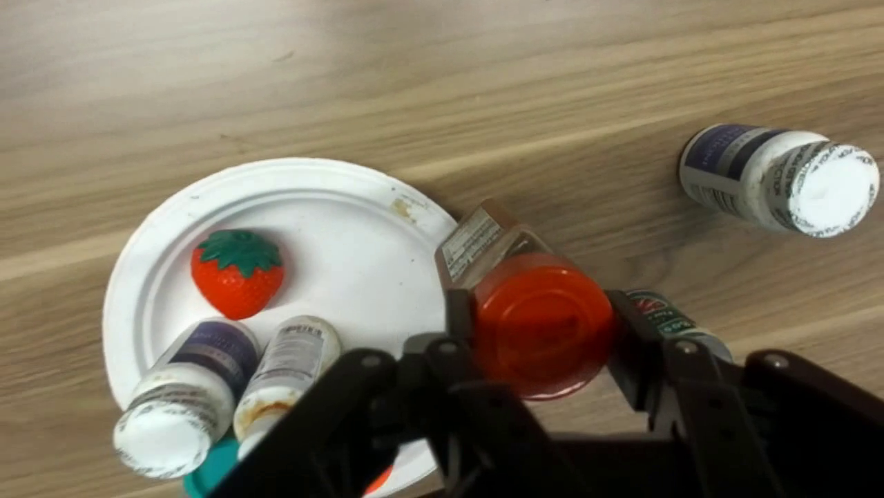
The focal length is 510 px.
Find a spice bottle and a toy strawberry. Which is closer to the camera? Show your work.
Spice bottle: at (793, 180), depth ≈ 21.0 cm
Toy strawberry: at (235, 260), depth ≈ 23.6 cm
Depths: 21.0 < 23.6
Closer: spice bottle
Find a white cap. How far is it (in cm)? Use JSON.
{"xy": [161, 431], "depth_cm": 21.7}
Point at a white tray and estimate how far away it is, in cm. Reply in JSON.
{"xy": [357, 227], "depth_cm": 28.1}
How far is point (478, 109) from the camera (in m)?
0.270
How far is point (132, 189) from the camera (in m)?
0.267
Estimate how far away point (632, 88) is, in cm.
27.3
